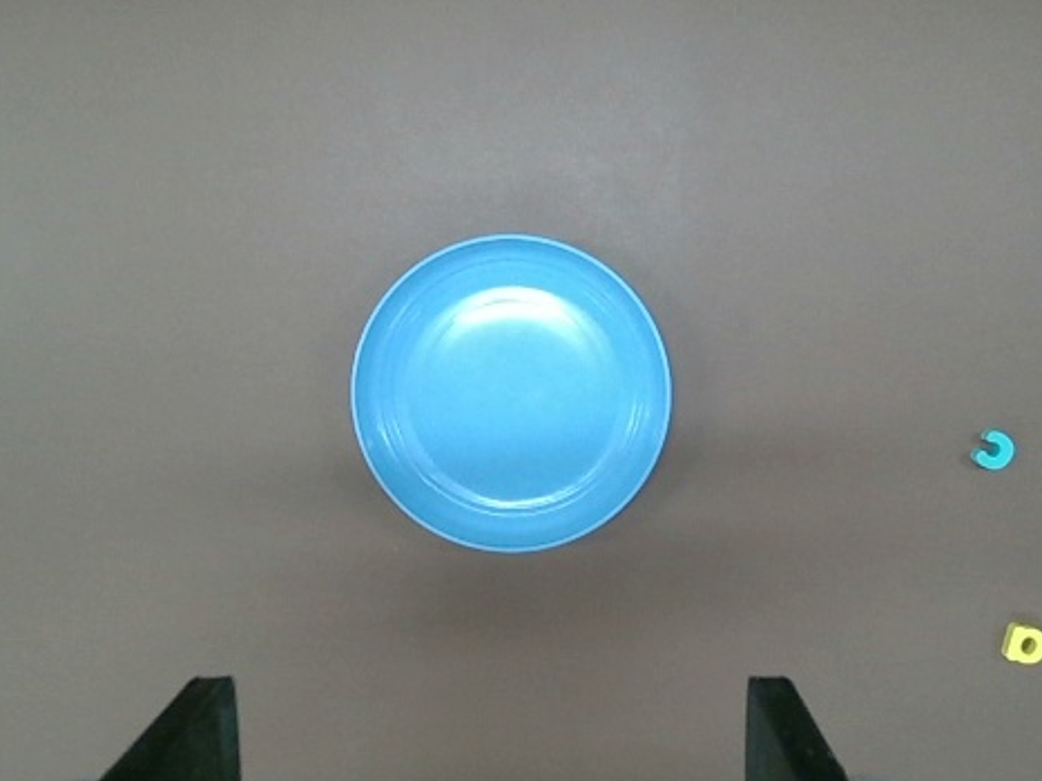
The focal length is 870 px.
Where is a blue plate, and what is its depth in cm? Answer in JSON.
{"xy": [509, 360], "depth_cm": 55.2}
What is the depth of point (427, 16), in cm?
53.9
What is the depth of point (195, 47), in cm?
54.2
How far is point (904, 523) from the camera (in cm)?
56.5
